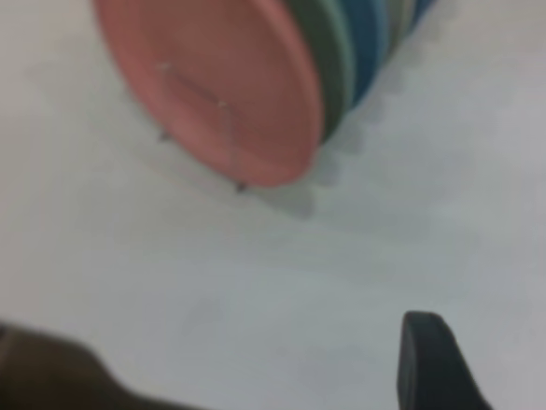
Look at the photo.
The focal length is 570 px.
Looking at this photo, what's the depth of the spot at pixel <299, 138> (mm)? Somewhere near 390 mm.
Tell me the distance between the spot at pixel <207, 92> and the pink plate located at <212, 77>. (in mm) I get 17 mm.
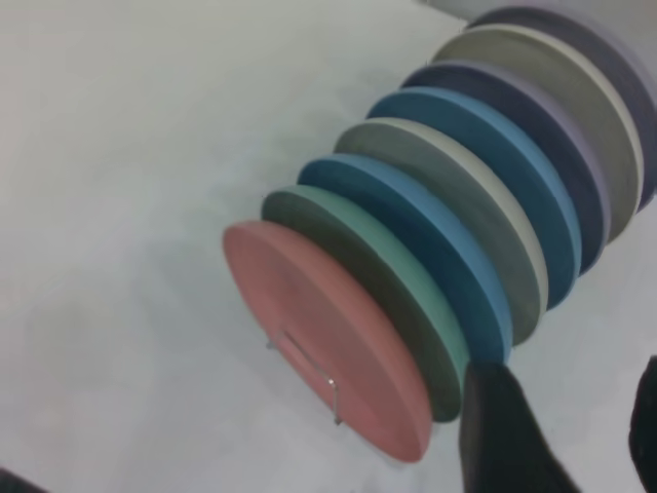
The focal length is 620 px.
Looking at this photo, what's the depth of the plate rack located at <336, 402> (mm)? Somewhere near 494 mm.
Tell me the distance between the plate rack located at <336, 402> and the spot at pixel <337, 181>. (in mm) I get 194 mm.
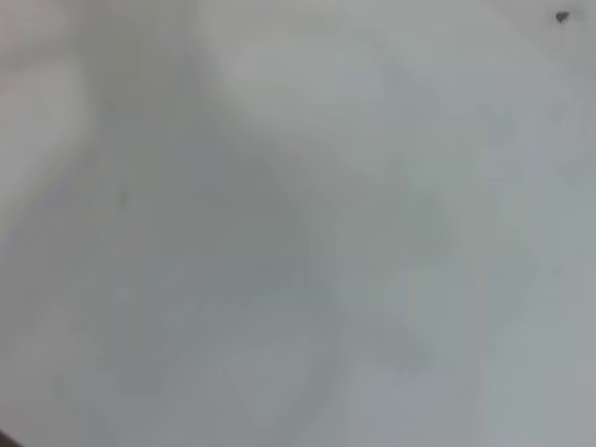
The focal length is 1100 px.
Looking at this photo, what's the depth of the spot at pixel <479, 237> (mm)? Somewhere near 400 mm.
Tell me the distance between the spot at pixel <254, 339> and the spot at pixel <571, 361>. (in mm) I get 118 mm.
